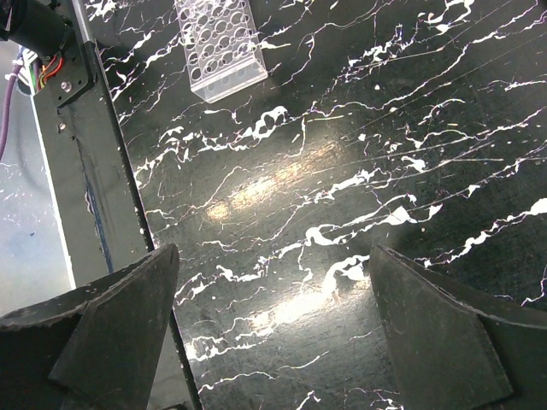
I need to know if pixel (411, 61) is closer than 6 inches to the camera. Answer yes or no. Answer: No.
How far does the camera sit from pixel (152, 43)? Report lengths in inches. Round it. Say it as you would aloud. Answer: Sixteen inches.
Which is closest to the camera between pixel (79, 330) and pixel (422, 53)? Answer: Pixel (79, 330).
